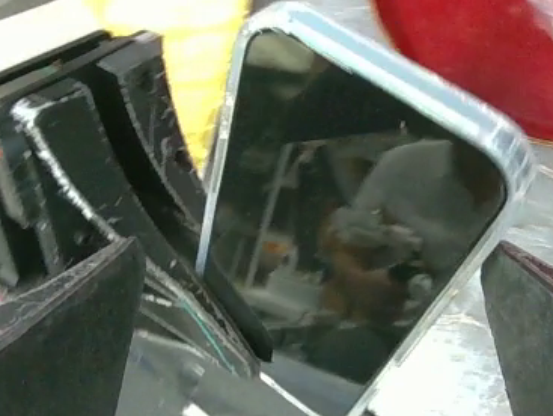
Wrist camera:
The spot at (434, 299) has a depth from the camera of 152 mm.
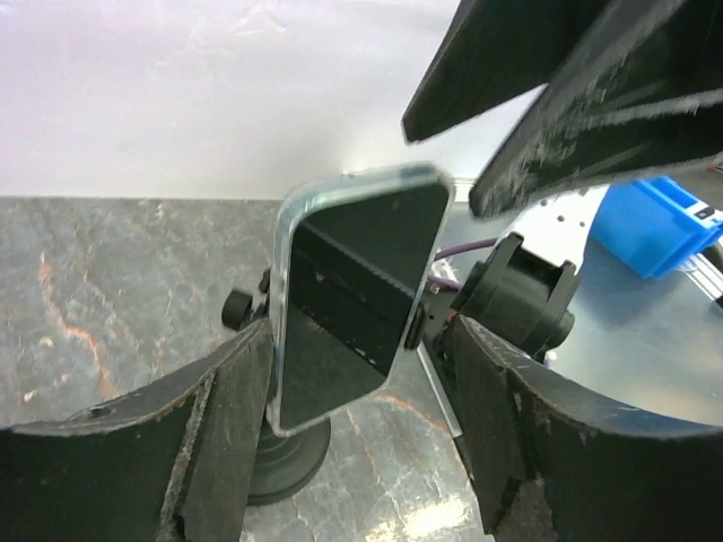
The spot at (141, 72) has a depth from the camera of 445 mm.
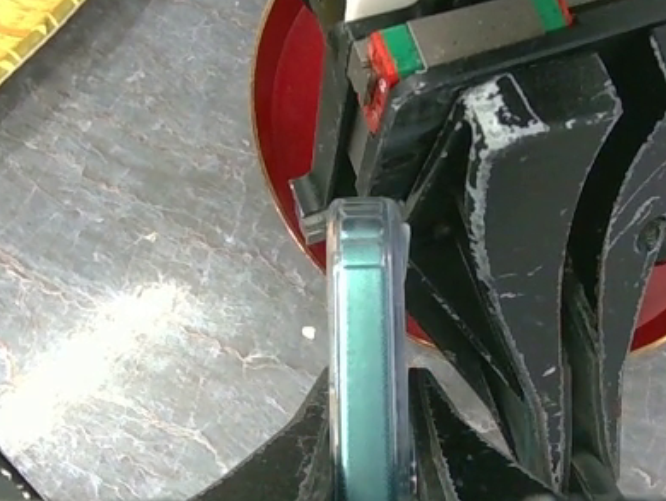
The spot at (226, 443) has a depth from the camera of 339 mm.
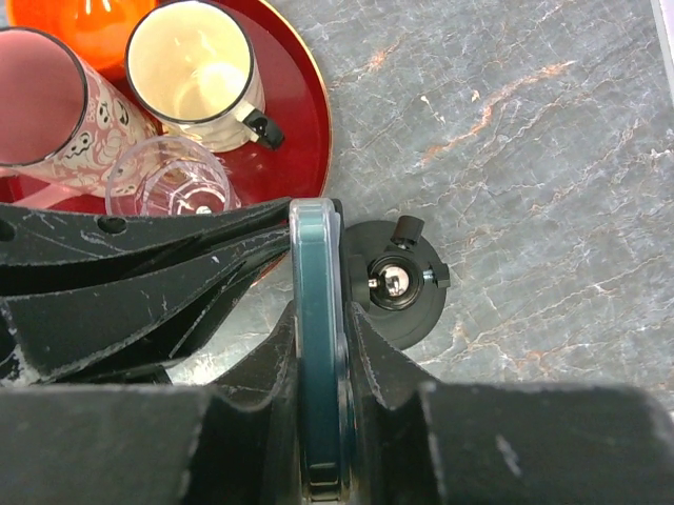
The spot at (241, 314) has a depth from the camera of 367 mm.
